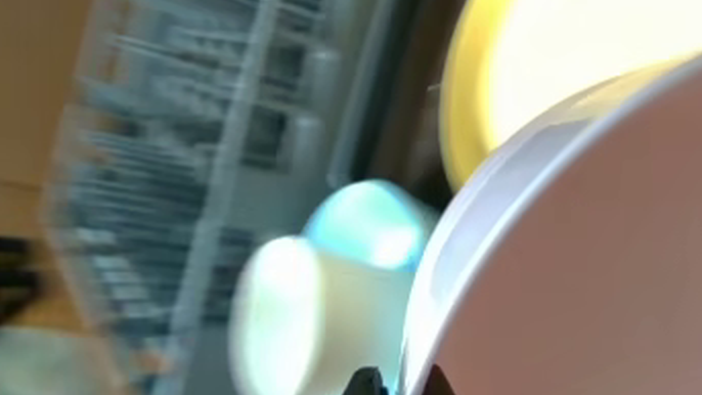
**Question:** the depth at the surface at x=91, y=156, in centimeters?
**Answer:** 77.7 cm

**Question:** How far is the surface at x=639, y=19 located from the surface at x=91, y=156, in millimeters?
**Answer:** 661 mm

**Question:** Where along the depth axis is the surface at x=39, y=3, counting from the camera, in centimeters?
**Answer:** 91.4 cm

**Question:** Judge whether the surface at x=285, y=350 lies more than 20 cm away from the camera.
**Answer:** Yes

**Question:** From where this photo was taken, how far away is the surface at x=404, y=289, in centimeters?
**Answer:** 30.8 cm

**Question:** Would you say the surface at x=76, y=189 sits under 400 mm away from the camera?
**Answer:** No

